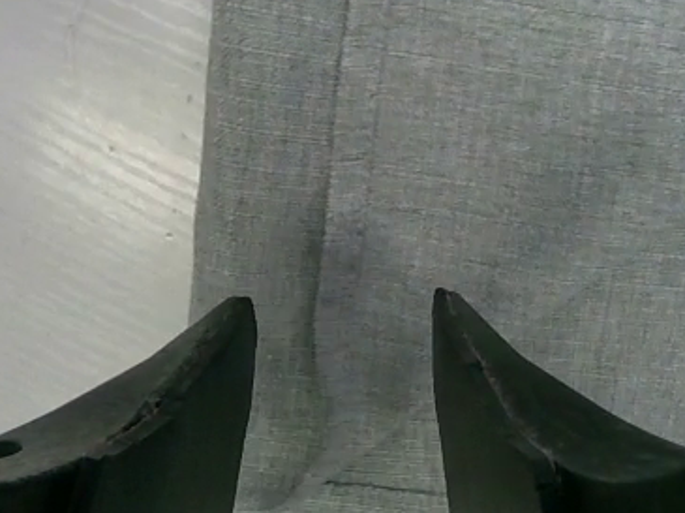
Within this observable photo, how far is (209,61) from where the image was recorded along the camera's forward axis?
173mm

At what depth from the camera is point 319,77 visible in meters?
0.173

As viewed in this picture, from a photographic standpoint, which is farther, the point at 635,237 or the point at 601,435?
the point at 635,237

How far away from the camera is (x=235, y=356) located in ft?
0.388

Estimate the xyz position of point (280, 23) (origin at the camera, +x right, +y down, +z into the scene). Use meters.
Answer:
(-0.014, -0.054, 0.169)

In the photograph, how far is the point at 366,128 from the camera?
0.176 m

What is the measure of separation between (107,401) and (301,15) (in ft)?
0.347

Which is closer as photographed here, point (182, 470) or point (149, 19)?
point (182, 470)

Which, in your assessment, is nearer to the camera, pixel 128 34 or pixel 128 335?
pixel 128 34

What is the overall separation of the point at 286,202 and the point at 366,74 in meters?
0.037

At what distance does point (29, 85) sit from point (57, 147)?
0.016 meters

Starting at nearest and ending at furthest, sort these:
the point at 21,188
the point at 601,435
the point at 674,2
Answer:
the point at 601,435 < the point at 674,2 < the point at 21,188

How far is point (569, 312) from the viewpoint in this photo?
0.188 meters

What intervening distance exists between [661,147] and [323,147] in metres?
0.081

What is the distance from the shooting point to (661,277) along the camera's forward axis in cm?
18.5

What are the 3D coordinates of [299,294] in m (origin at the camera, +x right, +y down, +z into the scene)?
(-0.011, 0.009, 0.190)

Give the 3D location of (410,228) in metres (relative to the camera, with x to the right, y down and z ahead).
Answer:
(0.017, -0.007, 0.183)

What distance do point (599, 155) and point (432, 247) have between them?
0.046 metres

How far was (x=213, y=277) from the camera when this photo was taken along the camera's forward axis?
190mm

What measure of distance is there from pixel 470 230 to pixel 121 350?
0.315 feet

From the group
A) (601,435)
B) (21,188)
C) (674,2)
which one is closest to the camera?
(601,435)

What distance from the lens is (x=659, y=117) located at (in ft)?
0.563

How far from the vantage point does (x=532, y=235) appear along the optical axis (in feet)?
0.597
